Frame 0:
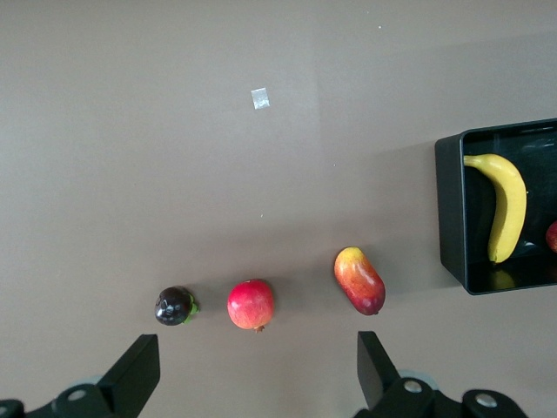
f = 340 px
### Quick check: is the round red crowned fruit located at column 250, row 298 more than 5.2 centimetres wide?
yes

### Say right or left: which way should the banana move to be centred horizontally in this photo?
left

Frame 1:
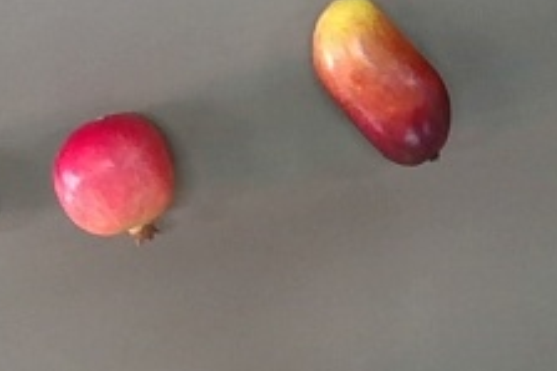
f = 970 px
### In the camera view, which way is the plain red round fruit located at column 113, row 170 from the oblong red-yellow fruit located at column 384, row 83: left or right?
left

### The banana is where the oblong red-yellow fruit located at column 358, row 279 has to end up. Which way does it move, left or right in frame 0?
right

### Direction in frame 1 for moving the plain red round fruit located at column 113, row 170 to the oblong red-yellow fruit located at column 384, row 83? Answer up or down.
up

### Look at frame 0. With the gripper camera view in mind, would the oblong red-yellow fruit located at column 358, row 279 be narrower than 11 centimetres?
yes

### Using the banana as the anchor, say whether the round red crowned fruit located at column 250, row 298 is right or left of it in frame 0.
left

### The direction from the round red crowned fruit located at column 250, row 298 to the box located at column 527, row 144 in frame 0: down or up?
up

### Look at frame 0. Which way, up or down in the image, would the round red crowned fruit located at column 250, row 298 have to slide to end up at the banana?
up

